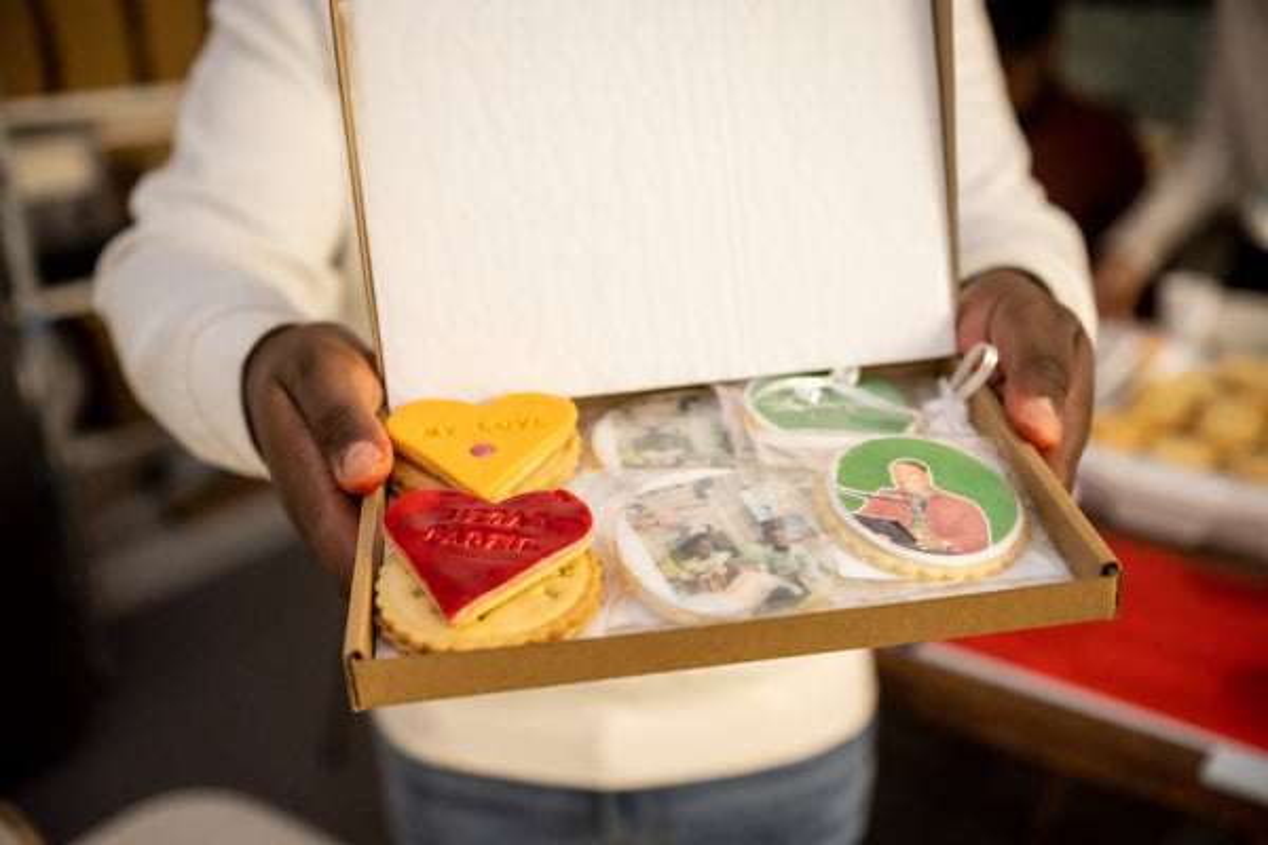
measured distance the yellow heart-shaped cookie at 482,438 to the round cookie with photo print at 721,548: 97 mm
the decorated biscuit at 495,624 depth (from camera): 426 mm
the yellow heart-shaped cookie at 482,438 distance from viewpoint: 493 mm
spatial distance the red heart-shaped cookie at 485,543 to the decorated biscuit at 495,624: 33 mm
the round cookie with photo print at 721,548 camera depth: 462 mm
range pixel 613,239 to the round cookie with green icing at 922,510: 153 mm
